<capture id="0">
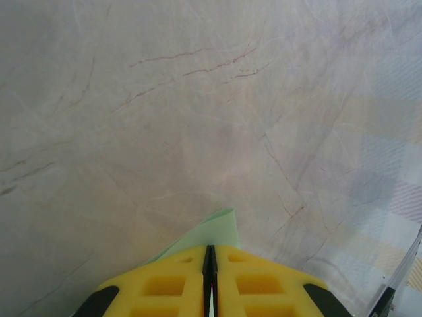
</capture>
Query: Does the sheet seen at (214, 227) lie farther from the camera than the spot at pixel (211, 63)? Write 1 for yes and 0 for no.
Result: 1
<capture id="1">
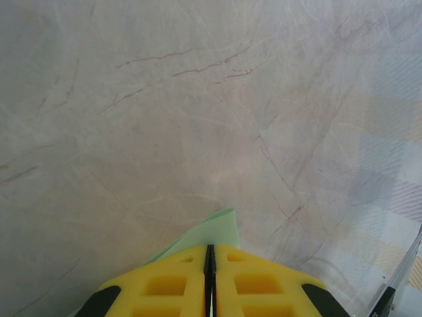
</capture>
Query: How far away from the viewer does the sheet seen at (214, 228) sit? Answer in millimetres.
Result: 92 mm.
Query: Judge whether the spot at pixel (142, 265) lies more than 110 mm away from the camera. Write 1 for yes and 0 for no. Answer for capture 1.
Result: 0
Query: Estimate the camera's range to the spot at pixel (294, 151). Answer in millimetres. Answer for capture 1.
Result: 114 mm.
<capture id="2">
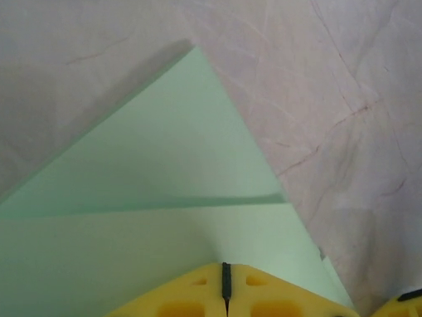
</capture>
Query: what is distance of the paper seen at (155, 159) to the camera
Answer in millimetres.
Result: 87 mm.
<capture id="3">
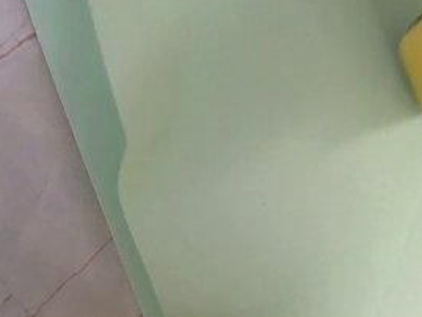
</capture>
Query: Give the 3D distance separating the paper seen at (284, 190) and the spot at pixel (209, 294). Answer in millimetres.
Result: 19 mm.
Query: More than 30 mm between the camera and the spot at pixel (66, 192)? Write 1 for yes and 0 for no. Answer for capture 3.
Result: 1
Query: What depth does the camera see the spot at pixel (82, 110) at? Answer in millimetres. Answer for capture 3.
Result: 82 mm.
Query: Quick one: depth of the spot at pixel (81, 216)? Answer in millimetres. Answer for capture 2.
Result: 73 mm.
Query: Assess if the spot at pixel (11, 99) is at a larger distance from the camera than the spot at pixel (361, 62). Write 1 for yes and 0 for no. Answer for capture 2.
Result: 0
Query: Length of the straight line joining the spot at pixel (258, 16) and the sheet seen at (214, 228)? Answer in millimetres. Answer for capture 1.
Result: 71 mm.
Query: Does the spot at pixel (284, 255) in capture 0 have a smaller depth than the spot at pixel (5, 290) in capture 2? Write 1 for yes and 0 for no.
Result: 0
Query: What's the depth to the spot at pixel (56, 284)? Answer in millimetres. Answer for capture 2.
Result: 74 mm.
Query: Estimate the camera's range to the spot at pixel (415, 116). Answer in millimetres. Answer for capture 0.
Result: 240 mm.
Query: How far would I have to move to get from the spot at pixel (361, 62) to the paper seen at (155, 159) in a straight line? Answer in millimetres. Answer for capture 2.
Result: 99 mm.
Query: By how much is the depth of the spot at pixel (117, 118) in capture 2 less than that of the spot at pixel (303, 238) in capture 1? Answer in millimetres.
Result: 65 mm.
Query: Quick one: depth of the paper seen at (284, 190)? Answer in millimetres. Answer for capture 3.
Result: 90 mm.
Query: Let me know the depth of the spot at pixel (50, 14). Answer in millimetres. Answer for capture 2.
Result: 71 mm.
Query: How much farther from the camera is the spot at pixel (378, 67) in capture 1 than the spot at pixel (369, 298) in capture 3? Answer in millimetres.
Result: 57 mm.
